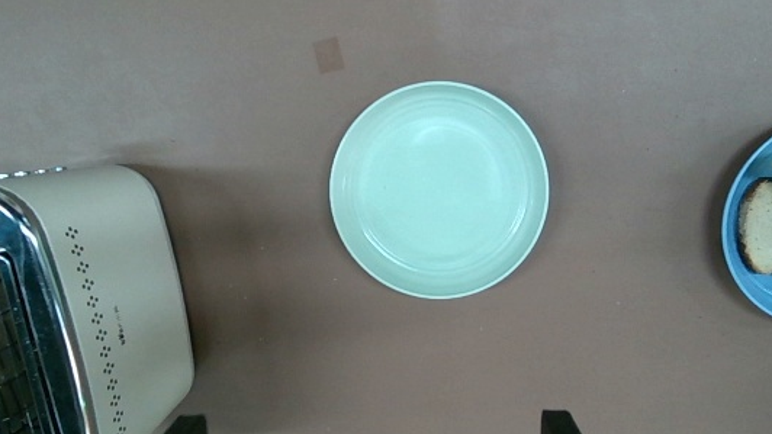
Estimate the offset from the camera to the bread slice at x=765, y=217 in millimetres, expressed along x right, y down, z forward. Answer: 322, 5, 511
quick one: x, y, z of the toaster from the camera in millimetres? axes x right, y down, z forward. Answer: -240, 71, 385
